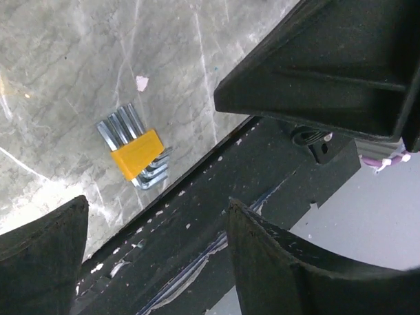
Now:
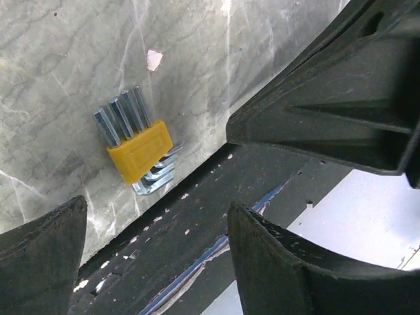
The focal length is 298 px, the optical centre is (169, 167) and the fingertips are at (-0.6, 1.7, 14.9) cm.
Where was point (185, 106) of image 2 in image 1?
[172, 117]
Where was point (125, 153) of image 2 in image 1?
[123, 155]
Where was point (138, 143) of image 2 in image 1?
[133, 147]
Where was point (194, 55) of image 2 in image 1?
[175, 77]
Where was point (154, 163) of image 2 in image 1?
[148, 163]
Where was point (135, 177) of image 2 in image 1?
[133, 175]
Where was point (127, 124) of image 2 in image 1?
[123, 132]
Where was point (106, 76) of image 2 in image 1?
[105, 98]
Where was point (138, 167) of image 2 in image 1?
[134, 166]
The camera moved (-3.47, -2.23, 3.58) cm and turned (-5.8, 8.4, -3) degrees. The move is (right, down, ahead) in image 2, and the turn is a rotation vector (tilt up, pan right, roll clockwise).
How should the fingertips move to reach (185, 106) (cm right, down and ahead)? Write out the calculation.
Same point in image 1: (172, 117)
Lens distortion: small
With the camera's turn undone = (172, 117) rotated by (5.8, -8.4, 3) degrees = (131, 84)
Disparity in x = 131 − 185 = -54 px
Pixels from centre = 131 − 169 = -38 px
Depth = (focal length × move right − pixels from centre × move ahead) ÷ disparity = (298 × (-3.47) − (-38) × 3.58) ÷ (-54) = (-1034.06 − (-136.04)) ÷ (-54) = -898.02 ÷ (-54) = 16.6 cm
Right of the camera = (x − centre x) × depth ÷ focal length = (185 − 169) × 16.6 ÷ 298 = 0.9 cm
Down from the camera = (y − centre y) × depth ÷ focal length = (106 − 167) × 16.6 ÷ 298 = -3.4 cm
Offset = (right, down, depth) − fingertips = (0.9, -3.4, 16.6) − (-0.6, 1.7, 14.9) = (1.5, -5.1, 1.7) cm
Between the fingers? no
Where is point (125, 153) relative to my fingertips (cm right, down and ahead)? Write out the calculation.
Same point in image 1: (123, 155)
Lens distortion: small
With the camera's turn undone = (123, 155) rotated by (5.8, -8.4, 3) degrees = (78, 120)
Disparity in x = 78 − 125 = -47 px
Pixels from centre = 78 − 169 = -91 px
Depth = (focal length × move right − pixels from centre × move ahead) ÷ disparity = (298 × (-3.47) − (-91) × 3.58) ÷ (-47) = (-1034.06 − (-325.78)) ÷ (-47) = -708.28 ÷ (-47) = 15.1 cm
Right of the camera = (x − centre x) × depth ÷ focal length = (125 − 169) × 15.1 ÷ 298 = -2.2 cm
Down from the camera = (y − centre y) × depth ÷ focal length = (153 − 167) × 15.1 ÷ 298 = -0.7 cm
Offset = (right, down, depth) − fingertips = (-2.2, -0.7, 15.1) − (-0.6, 1.7, 14.9) = (-1.6, -2.4, 0.2) cm
Between the fingers? no
